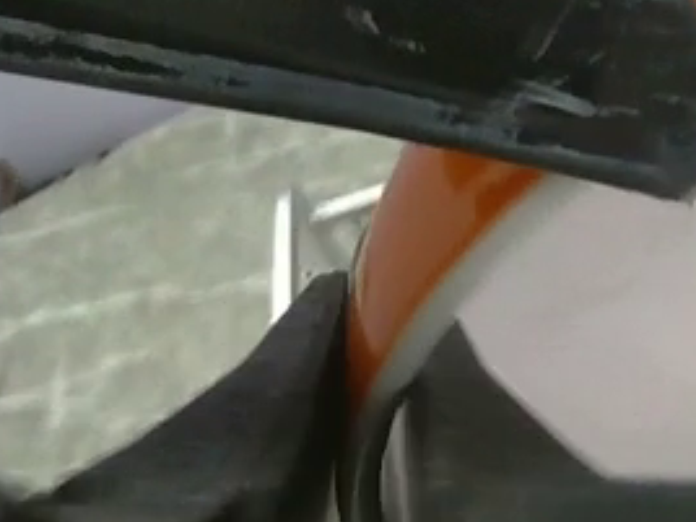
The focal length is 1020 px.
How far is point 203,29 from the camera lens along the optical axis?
0.077m

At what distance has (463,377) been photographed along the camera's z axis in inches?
4.07

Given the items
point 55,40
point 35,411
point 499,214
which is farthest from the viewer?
point 35,411

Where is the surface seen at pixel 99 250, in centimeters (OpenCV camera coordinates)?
(-14.9, -0.7, 63.0)

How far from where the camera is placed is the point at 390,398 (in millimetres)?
102

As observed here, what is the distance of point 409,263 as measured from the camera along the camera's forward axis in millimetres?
105

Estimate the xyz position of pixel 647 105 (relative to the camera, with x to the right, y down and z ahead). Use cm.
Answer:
(2.4, -1.3, 8.1)

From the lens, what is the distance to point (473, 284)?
97 mm

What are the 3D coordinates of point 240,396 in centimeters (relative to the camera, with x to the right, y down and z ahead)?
(-1.0, 1.3, 10.0)

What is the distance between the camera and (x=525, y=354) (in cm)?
15.4

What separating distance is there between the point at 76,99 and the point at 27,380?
235 millimetres

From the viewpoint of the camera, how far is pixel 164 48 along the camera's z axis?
2.98 inches

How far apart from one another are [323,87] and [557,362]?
0.090m

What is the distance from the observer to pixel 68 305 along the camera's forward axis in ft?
1.999

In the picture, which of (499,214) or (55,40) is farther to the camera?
(499,214)

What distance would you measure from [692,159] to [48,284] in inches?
23.08

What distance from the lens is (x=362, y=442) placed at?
109 millimetres

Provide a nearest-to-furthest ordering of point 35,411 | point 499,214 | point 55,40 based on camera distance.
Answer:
point 55,40 → point 499,214 → point 35,411

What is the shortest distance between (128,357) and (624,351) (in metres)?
0.430

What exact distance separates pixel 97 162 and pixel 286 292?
353mm

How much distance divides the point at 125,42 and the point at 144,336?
1.641 feet

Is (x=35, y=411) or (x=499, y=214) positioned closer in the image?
(x=499, y=214)
